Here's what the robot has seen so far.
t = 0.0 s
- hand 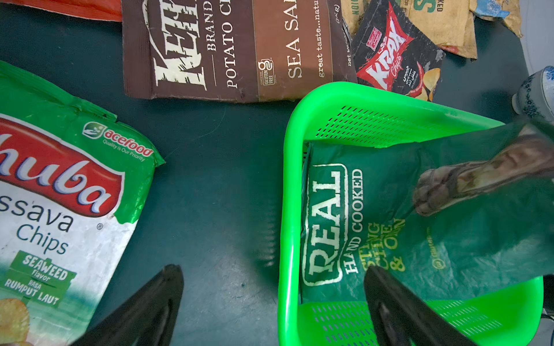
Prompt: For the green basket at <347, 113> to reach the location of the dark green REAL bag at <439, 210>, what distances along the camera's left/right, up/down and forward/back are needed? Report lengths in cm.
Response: right 8.9cm / down 9.8cm / back 1.7cm

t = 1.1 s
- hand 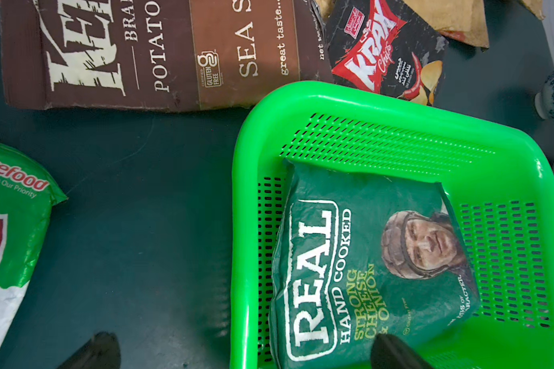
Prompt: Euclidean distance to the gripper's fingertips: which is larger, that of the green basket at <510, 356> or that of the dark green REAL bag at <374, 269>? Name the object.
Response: the green basket

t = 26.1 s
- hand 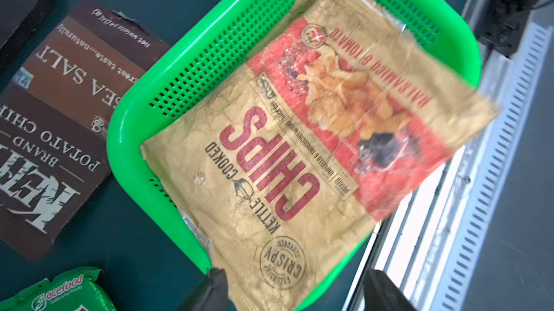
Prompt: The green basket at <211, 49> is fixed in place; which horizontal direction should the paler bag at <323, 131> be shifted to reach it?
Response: left

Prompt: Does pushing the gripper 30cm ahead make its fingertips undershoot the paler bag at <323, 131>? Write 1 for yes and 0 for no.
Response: 0

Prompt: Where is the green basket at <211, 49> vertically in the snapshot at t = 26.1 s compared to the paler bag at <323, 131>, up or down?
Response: up

